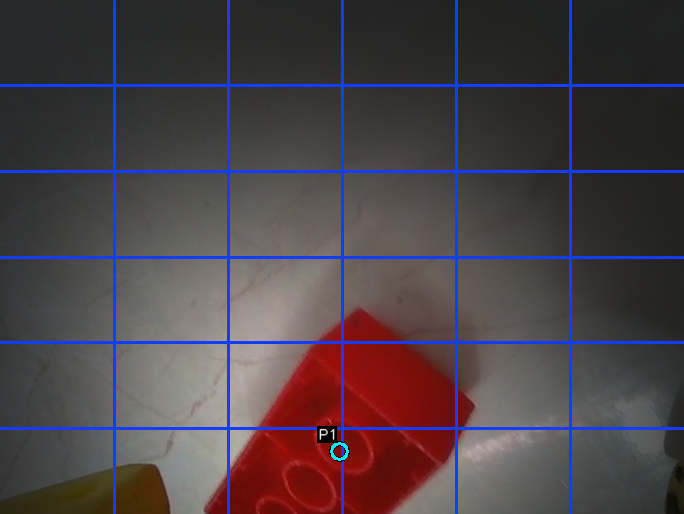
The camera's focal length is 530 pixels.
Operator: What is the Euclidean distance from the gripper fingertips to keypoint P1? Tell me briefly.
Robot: Estimated at 0.019 m.
